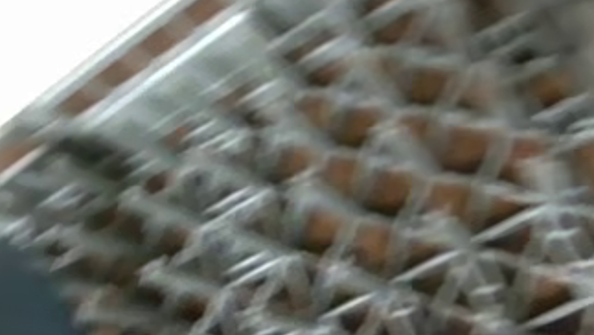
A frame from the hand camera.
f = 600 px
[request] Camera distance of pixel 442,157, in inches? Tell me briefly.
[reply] Pixel 442,157 has a depth from the camera of 14.5 in.
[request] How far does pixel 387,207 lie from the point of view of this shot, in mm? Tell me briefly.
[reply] The estimated depth of pixel 387,207 from the camera is 374 mm.
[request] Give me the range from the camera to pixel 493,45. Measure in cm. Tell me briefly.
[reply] From the viewpoint of this photo, pixel 493,45 is 36.6 cm away.
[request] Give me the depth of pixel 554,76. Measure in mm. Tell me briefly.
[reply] The z-distance from the camera to pixel 554,76 is 347 mm.
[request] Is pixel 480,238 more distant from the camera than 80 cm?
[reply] no
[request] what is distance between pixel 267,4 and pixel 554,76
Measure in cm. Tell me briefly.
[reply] Pixel 267,4 and pixel 554,76 are 18.1 cm apart.
